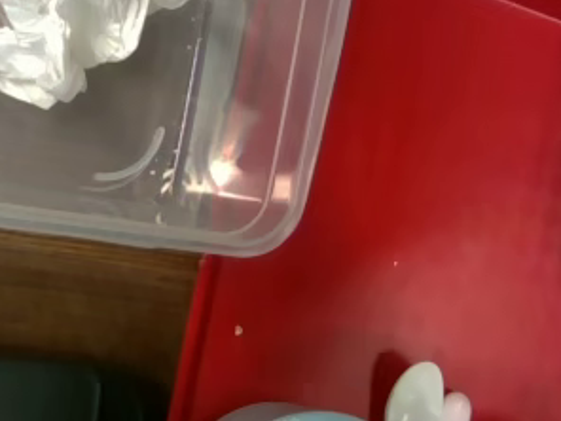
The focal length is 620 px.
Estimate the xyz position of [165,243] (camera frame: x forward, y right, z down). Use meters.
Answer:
(0.174, -0.033, 0.010)

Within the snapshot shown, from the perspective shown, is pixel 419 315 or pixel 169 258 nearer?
pixel 169 258

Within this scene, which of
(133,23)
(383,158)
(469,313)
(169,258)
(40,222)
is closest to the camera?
(40,222)

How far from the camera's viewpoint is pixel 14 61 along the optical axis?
21.6 cm

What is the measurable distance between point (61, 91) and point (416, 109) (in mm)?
190

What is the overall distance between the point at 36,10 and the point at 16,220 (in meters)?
0.091

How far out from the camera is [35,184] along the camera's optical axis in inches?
9.76

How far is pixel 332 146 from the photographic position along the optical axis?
31.3cm

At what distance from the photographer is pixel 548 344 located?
0.382 m

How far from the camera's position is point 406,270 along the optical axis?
0.336 meters

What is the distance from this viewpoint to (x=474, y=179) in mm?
352

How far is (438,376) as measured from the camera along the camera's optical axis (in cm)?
33.5

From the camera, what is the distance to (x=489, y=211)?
0.358 metres

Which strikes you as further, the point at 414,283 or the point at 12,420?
the point at 414,283

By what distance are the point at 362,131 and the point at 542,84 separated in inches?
4.52

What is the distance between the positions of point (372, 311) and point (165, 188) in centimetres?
12.7

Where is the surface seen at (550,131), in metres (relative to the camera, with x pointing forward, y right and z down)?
(0.373, 0.143, -0.042)

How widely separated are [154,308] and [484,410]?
0.201m

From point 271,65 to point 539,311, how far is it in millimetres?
242

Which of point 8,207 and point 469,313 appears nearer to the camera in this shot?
point 8,207

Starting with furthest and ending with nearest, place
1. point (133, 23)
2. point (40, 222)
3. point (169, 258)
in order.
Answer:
point (169, 258)
point (133, 23)
point (40, 222)

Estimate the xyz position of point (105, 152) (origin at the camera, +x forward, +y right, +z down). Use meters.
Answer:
(0.261, -0.077, -0.025)

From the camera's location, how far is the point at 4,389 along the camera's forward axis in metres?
0.245
